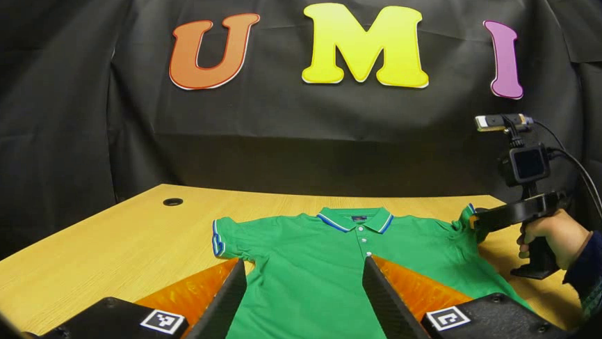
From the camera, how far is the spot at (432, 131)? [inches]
Its depth is about 20.6 inches.
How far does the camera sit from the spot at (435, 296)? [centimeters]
About 7.6 centimeters.
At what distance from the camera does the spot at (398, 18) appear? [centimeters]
Close to 44.0 centimeters.
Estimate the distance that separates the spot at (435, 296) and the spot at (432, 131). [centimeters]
Looks like 56.5 centimeters.
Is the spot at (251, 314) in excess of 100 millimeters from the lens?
yep
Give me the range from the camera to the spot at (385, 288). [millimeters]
Its depth is about 93 millimeters.
